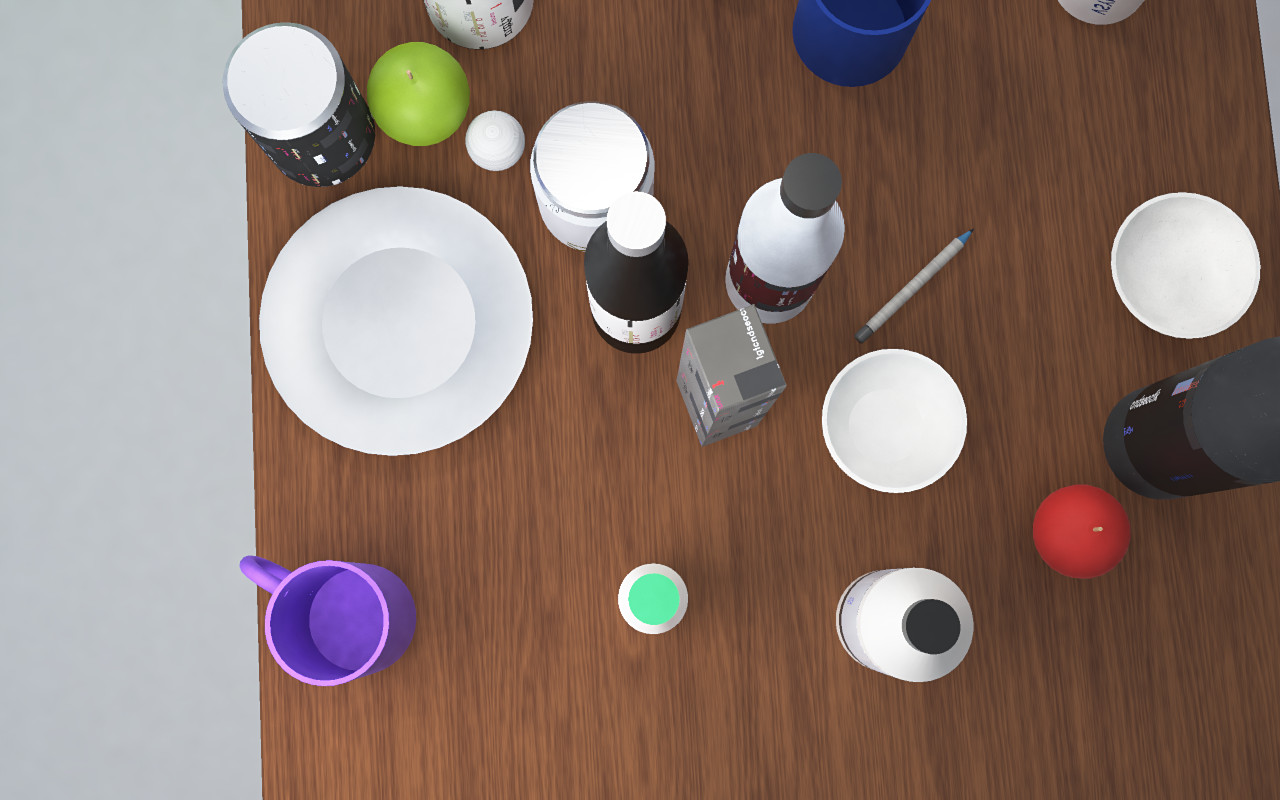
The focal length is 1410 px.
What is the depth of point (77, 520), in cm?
181.9
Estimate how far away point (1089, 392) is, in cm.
93.6
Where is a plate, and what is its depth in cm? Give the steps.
Pixel: (396, 321)
Edges: (299, 417), (492, 224)
Apparent size = √((492 - 299)² + (417 - 224)²) = 273 px
True size ≈ 18.0 cm
Distance from the camera = focal length · true size / apparent size = 1410 · 18.0 / 273 = 93.0 cm
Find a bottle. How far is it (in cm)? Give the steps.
Pixel: (905, 623)
Edges: (904, 568), (904, 679)
Apparent size = 679 - 568 = 111 px
True size ≈ 6.3 cm
Distance from the camera = focal length · true size / apparent size = 1410 · 6.3 / 111 = 80.0 cm
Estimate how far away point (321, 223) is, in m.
0.936
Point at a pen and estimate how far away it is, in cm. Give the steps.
Pixel: (912, 287)
Edges: (857, 340), (973, 229)
Apparent size = √((973 - 857)² + (340 - 229)²) = 161 px
True size ≈ 11.0 cm
Distance from the camera = focal length · true size / apparent size = 1410 · 11.0 / 161 = 96.3 cm
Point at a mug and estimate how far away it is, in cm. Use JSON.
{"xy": [334, 618], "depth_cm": 91.1}
